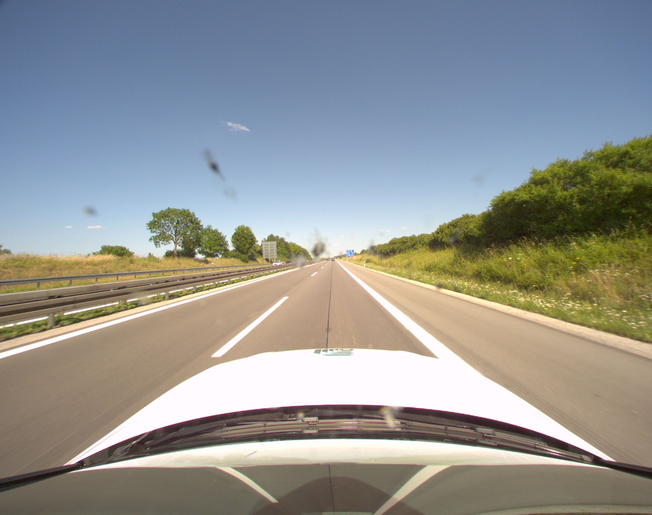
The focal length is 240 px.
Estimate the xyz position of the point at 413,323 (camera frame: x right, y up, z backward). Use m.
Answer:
(1.90, -1.53, -5.60)

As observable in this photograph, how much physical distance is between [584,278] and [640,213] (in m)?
5.06

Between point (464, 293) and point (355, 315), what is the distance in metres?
6.70

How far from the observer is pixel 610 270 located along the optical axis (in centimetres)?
779

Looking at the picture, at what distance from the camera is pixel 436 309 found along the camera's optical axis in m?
6.96

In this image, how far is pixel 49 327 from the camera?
5789 millimetres

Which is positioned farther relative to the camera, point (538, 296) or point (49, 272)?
point (49, 272)

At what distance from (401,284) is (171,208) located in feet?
140

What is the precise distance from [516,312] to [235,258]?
246ft

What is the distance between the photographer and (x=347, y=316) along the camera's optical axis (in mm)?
6424

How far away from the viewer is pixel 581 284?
317 inches

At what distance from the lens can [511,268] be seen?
11.4 meters

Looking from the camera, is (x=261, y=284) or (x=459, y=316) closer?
(x=459, y=316)

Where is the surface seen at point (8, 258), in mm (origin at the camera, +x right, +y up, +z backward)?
(-26069, -191, -19735)

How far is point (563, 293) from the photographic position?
815 centimetres

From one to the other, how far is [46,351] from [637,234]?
1635cm

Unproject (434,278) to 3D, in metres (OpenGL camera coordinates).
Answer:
(6.86, -1.48, -16.17)

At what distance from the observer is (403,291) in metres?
10.9

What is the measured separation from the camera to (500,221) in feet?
45.6

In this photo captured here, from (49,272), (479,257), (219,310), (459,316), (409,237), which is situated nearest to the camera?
(459,316)

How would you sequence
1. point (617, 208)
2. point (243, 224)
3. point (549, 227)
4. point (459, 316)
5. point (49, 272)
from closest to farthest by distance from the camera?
point (459, 316) → point (617, 208) → point (549, 227) → point (49, 272) → point (243, 224)

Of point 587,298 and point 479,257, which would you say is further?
point 479,257

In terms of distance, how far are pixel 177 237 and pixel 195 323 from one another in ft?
140
